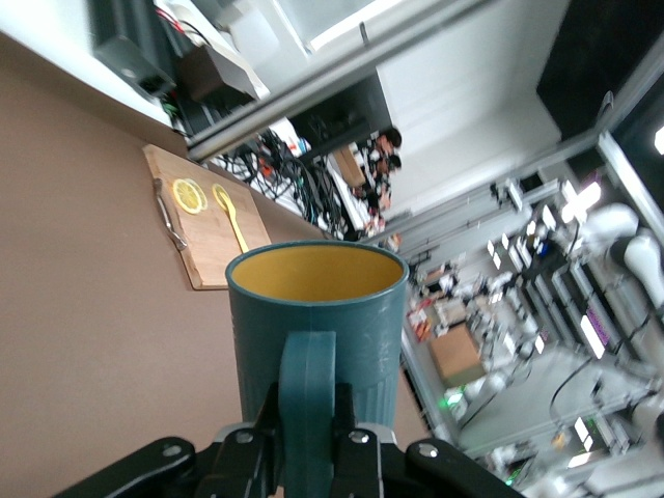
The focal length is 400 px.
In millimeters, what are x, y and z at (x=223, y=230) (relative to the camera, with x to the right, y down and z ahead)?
(-197, -40, 709)

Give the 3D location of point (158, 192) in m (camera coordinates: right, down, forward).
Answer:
(-0.262, -0.090, 0.593)

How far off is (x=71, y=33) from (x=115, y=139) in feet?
0.569

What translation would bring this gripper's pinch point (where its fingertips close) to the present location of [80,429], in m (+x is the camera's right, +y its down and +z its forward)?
(-0.204, 0.086, 0.172)

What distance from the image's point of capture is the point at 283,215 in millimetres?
1136

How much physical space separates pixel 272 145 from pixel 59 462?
3.304 feet

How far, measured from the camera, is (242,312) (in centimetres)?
15.6

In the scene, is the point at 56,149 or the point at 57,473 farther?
the point at 56,149

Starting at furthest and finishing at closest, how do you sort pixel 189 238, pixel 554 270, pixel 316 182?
1. pixel 316 182
2. pixel 554 270
3. pixel 189 238

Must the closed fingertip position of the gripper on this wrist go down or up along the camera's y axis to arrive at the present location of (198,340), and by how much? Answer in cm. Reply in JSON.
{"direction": "down", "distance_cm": 5.4}

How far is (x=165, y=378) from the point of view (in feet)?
1.480

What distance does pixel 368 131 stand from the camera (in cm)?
136.8

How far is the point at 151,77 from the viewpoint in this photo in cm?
66.6

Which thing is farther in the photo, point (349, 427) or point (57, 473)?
point (57, 473)

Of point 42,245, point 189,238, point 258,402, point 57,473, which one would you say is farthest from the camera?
point 189,238

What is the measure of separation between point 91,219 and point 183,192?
195mm

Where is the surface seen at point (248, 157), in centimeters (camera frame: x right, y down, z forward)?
(-22.2, -24.6, 102.6)

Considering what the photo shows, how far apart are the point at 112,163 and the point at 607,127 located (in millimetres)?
1682

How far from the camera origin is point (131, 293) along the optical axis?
45.8 cm

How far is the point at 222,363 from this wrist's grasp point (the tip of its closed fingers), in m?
0.435

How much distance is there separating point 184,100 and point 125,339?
1.661 feet

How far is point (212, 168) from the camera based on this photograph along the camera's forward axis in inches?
31.34

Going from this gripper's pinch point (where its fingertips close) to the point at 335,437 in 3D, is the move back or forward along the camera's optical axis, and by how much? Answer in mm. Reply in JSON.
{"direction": "back", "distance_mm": 44}

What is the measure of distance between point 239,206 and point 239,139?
0.489 ft

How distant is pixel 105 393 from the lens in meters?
0.372

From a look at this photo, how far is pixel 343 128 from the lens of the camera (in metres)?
1.363

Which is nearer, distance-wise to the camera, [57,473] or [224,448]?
[224,448]
